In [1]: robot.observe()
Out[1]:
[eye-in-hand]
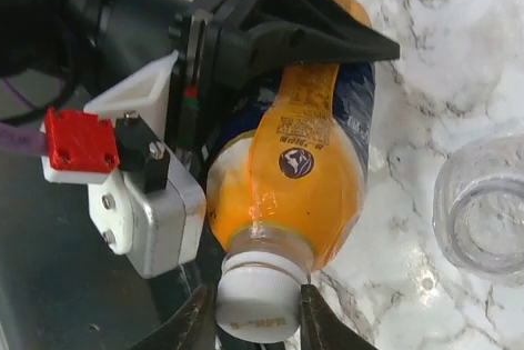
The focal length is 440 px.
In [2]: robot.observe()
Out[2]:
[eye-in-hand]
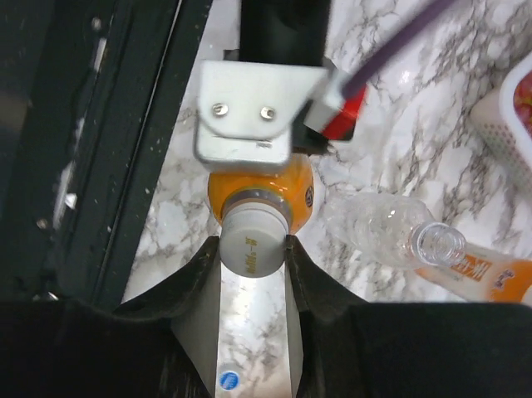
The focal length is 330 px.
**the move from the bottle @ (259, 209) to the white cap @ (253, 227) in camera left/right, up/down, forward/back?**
Left 0.1 inches; down 0.3 inches; back 0.3 inches.

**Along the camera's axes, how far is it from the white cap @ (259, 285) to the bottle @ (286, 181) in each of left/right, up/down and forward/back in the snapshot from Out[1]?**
Right 0.4 inches; up 1.4 inches; forward 1.0 inches.

